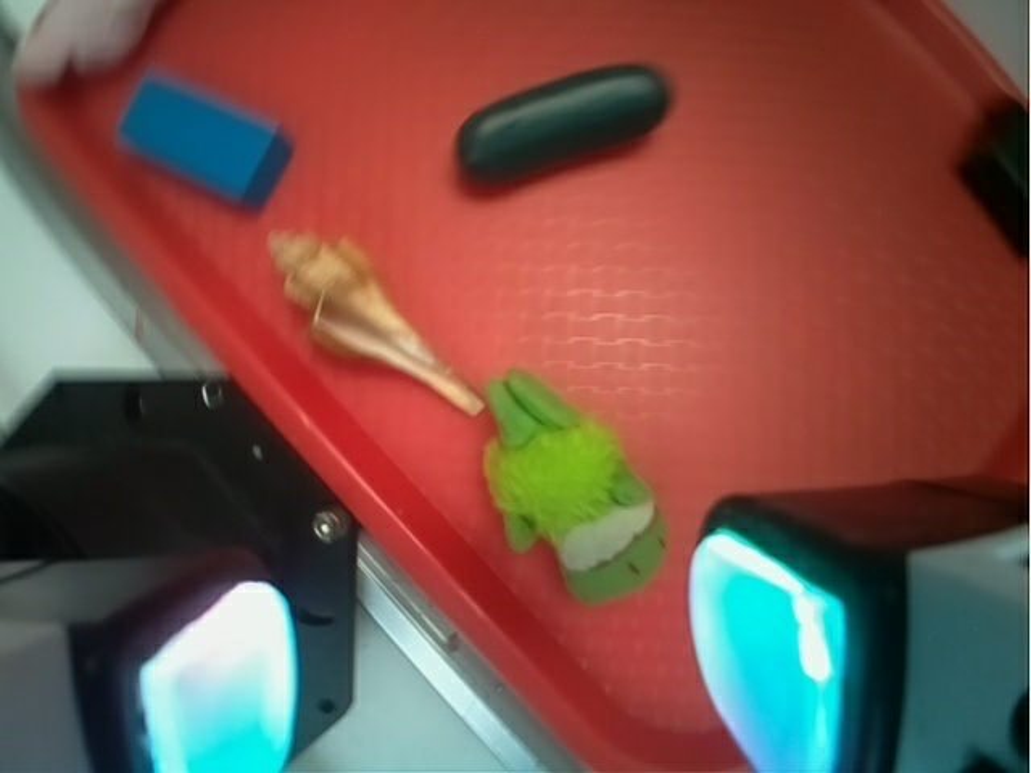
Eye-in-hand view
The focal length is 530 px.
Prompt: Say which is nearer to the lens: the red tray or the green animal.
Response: The green animal.

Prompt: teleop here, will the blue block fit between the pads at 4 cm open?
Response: Yes.

